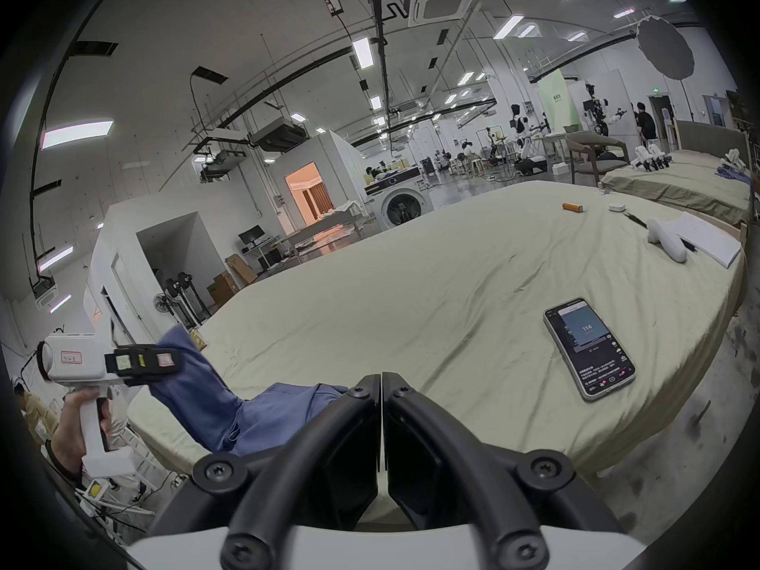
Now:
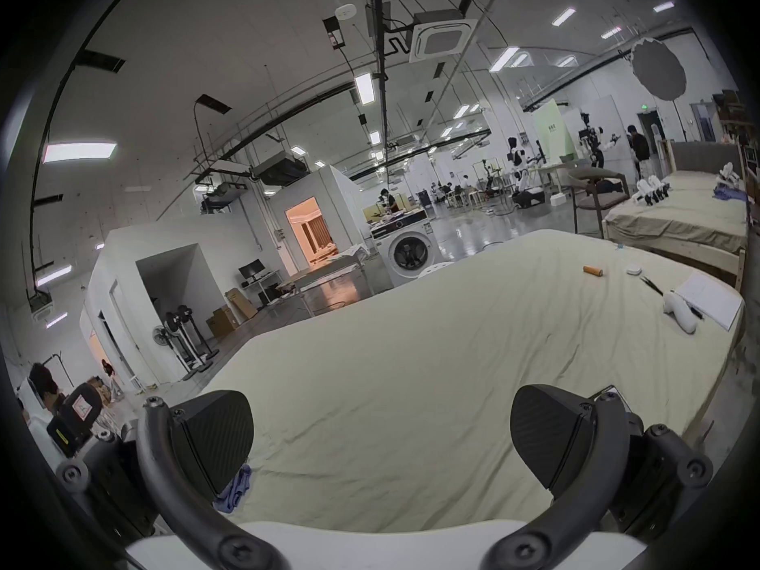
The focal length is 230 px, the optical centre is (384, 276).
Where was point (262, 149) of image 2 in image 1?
[260, 116]
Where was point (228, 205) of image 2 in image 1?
[228, 173]
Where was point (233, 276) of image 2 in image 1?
[233, 242]
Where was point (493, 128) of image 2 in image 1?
[498, 96]
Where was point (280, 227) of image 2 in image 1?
[279, 193]
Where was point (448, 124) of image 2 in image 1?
[452, 91]
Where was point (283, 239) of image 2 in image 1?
[283, 205]
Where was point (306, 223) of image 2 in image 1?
[307, 190]
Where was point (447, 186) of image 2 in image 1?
[450, 152]
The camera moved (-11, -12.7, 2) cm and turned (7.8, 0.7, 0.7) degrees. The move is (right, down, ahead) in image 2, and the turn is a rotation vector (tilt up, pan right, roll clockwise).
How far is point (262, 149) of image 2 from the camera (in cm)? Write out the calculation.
Same point in image 1: (260, 116)
Lens distortion: too large to triangulate
Depth ≈ 677.7 cm
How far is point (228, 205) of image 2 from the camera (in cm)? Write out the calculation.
Same point in image 1: (228, 173)
Lens distortion: too large to triangulate
Depth ≈ 611.6 cm
